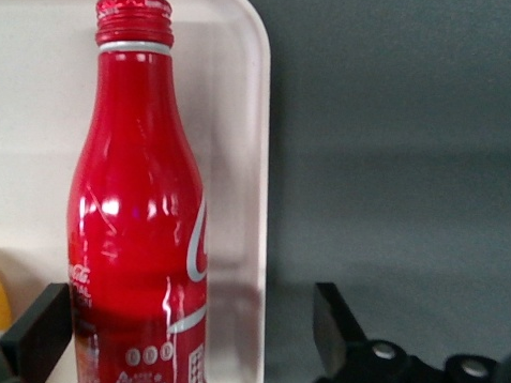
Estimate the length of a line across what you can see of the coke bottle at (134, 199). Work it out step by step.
Physical size ~ 4.6 cm
Opposite edges: (69, 200), (204, 198)
Size in pixels = sqrt((204 - 69)**2 + (200 - 198)**2) = 135 px
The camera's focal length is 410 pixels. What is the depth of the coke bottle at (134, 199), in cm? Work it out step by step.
Distance = focal length * physical size / size in pixels = 410 * 4.6 / 135 = 14.0 cm
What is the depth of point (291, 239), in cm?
18.6
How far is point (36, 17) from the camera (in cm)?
18.6
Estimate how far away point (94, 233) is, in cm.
13.1
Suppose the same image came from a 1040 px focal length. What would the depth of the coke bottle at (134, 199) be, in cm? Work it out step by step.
Distance = focal length * physical size / size in pixels = 1040 * 4.6 / 135 = 35.4 cm
